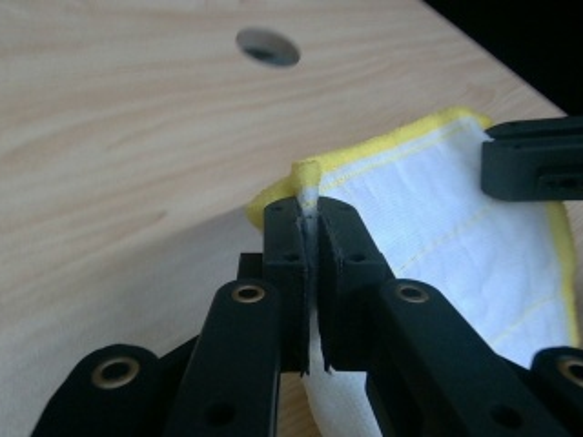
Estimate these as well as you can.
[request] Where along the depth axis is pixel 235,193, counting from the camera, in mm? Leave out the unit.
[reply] 204
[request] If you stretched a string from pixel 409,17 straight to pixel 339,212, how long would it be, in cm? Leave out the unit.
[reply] 39.0
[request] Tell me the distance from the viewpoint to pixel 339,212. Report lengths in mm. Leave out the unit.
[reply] 98
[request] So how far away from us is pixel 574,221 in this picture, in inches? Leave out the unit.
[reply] 11.3
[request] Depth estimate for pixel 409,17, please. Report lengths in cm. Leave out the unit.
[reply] 41.1
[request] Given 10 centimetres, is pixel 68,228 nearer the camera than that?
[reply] Nope
